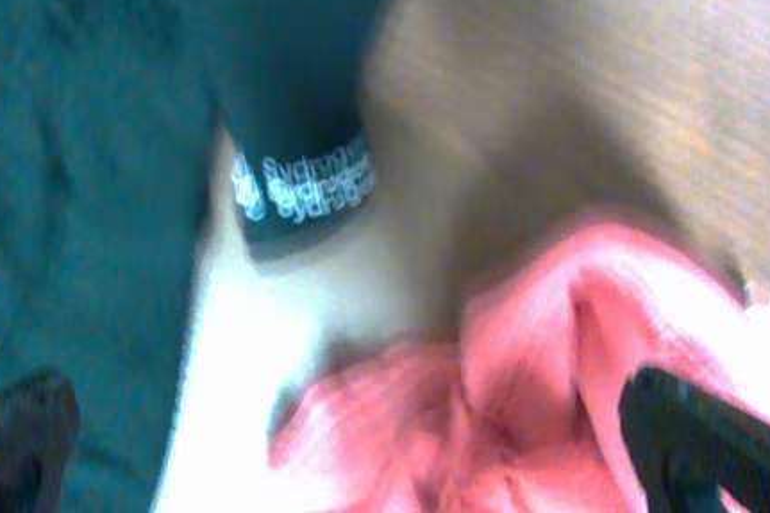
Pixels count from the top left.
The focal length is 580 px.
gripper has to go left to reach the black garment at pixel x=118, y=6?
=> yes
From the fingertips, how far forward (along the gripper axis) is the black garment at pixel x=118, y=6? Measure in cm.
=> approximately 19.0 centimetres
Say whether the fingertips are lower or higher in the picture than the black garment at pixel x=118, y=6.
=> lower
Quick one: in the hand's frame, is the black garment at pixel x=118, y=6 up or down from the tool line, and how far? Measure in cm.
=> up 3.4 centimetres
